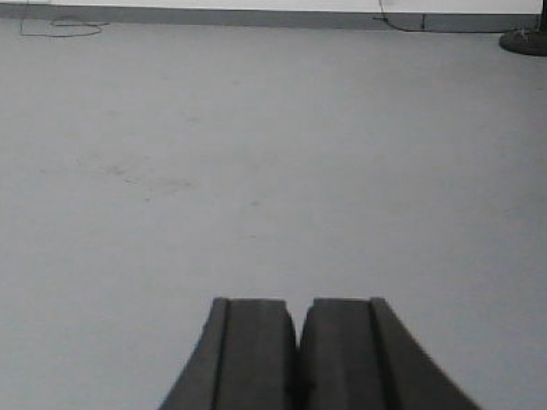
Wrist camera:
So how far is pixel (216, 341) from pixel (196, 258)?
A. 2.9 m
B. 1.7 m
B. 1.7 m
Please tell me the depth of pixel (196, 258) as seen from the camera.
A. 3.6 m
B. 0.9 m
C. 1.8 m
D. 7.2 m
C. 1.8 m
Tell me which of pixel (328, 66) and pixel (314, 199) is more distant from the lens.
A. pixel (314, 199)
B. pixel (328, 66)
B. pixel (328, 66)
